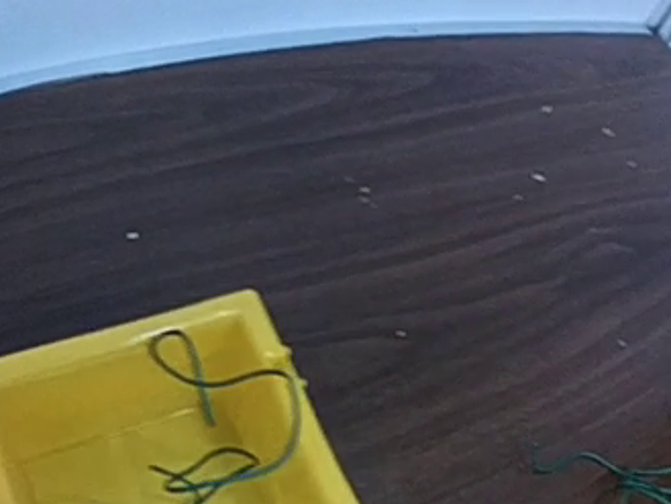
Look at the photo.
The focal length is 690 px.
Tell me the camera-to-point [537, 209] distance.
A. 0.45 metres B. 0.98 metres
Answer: A
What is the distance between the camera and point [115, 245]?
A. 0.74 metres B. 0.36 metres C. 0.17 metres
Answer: B
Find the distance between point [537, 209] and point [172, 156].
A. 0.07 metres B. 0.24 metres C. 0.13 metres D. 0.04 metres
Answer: B
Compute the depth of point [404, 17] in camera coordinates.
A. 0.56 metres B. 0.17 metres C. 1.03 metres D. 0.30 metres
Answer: A
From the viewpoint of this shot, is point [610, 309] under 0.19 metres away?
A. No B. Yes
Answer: A
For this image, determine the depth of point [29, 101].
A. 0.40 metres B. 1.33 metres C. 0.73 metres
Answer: A
